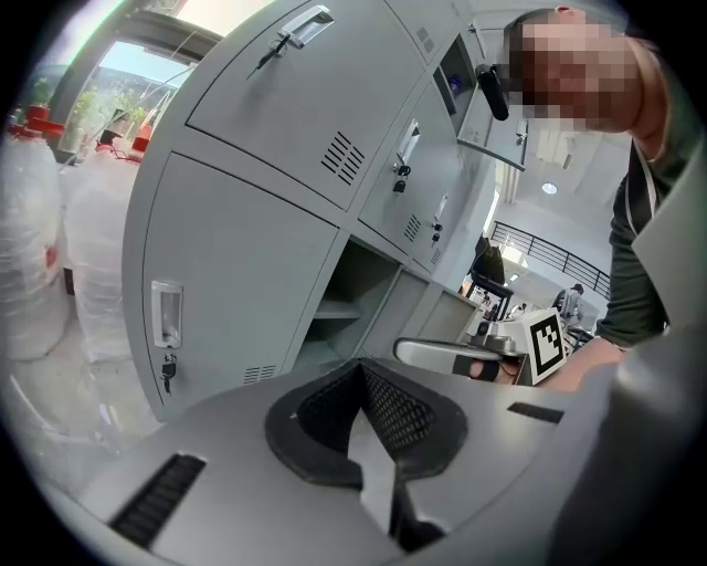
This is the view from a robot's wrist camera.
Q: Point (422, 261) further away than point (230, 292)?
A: yes
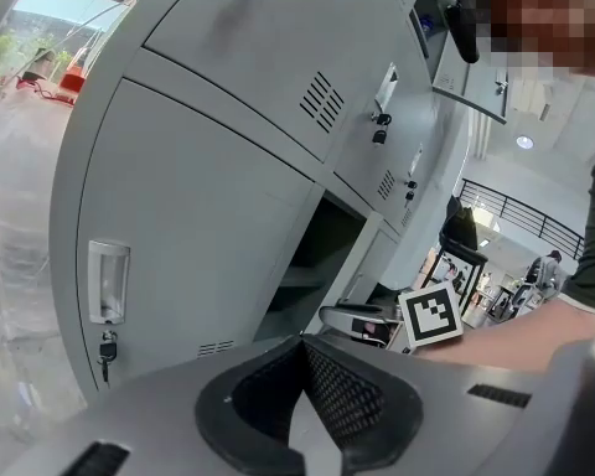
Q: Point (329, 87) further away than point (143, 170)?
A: yes
